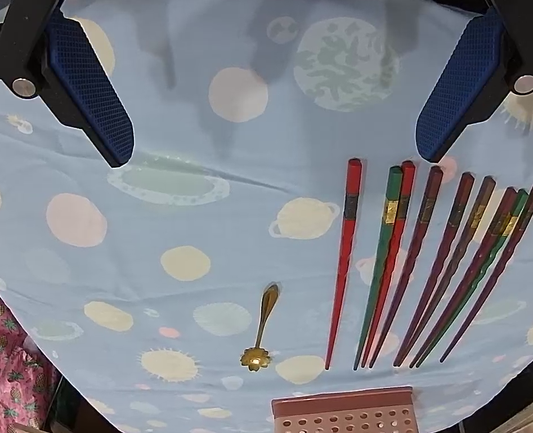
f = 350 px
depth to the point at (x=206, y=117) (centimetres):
17.8
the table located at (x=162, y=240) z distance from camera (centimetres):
22.9
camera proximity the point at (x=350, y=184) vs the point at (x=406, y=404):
point at (x=350, y=184)
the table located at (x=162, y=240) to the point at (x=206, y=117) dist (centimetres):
9.4
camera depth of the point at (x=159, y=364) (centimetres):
33.6
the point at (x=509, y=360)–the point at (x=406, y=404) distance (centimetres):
16.3
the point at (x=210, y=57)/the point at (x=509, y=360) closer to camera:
point at (x=210, y=57)
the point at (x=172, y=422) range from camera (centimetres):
46.2
